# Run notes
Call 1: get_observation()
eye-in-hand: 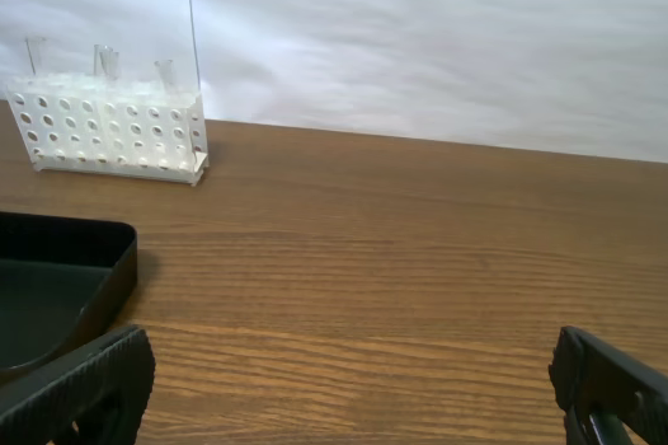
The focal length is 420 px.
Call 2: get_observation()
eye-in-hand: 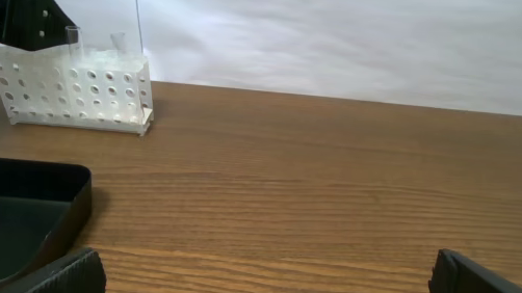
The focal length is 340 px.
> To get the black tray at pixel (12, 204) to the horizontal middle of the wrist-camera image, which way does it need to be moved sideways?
right
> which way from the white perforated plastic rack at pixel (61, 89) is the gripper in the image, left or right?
right
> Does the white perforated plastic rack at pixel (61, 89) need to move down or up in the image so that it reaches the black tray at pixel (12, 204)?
down
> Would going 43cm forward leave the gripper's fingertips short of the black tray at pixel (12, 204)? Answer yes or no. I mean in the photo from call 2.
no
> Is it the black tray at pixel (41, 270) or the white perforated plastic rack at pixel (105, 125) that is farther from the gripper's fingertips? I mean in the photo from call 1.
the white perforated plastic rack
